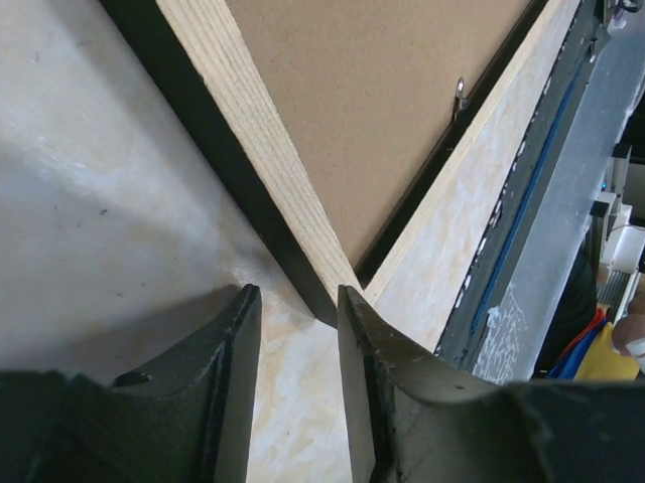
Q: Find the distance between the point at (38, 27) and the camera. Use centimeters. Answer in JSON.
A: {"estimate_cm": 8.2}
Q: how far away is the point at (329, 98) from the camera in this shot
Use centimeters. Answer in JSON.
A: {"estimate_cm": 14.6}
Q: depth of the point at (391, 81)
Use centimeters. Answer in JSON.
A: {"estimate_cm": 17.2}
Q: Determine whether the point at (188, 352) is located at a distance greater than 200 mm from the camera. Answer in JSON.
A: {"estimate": false}
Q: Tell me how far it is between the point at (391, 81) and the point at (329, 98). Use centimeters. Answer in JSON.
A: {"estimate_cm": 3.9}
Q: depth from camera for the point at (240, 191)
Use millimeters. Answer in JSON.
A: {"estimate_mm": 127}
